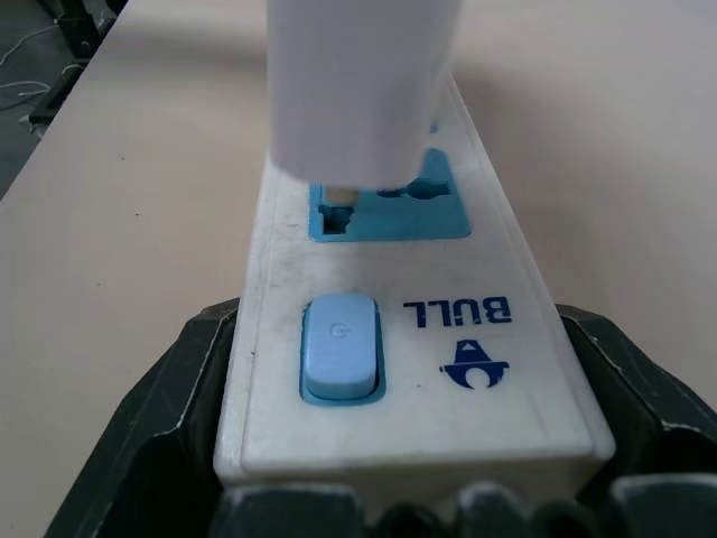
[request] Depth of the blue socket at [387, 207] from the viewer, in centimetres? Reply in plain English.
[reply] It's 9.3 centimeters away.
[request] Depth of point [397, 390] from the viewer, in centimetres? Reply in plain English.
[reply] It's 6.5 centimeters away.
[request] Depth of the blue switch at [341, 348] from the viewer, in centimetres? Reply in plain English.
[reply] It's 6.7 centimeters away.
